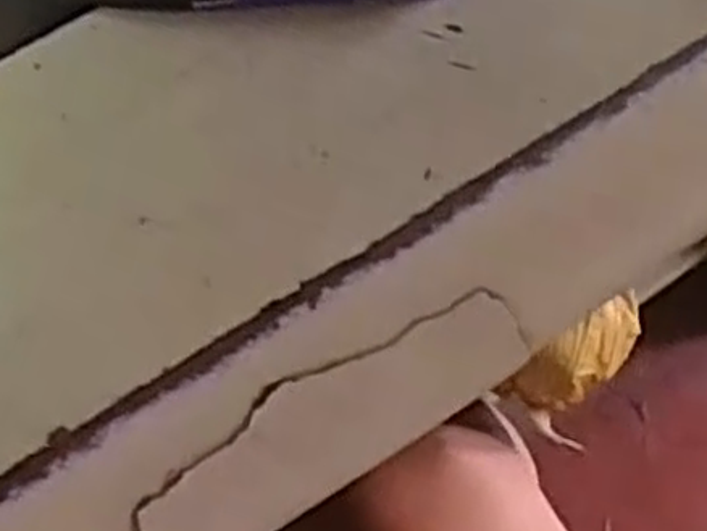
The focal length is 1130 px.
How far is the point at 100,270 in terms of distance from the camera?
26.5cm

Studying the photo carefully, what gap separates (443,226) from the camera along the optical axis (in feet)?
0.860

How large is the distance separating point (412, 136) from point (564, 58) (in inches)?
1.68

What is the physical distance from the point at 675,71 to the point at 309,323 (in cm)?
10.8

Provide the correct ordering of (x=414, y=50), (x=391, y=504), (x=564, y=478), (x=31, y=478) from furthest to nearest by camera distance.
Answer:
(x=564, y=478)
(x=391, y=504)
(x=414, y=50)
(x=31, y=478)

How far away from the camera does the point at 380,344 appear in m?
0.265

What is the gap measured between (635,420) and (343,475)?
776 mm

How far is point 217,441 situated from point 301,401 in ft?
0.068

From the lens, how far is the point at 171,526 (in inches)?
10.32

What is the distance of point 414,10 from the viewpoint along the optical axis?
0.279 m

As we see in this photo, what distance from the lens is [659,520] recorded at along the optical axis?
975mm

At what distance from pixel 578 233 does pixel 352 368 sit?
6.4cm

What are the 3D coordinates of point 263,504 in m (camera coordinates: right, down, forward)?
(-0.021, 0.056, 0.269)

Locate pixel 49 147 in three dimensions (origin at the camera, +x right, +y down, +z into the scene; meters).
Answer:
(-0.072, -0.028, 0.274)

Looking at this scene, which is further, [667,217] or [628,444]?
[628,444]

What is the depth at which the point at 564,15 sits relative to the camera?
0.276 m

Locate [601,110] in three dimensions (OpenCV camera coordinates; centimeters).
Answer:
(6.0, -3.7, 26.8)

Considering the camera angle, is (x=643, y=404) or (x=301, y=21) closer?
(x=301, y=21)

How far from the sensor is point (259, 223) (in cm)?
26.5

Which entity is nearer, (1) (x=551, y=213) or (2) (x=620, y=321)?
(1) (x=551, y=213)

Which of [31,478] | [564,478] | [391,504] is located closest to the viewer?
[31,478]

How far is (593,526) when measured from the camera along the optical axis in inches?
38.33
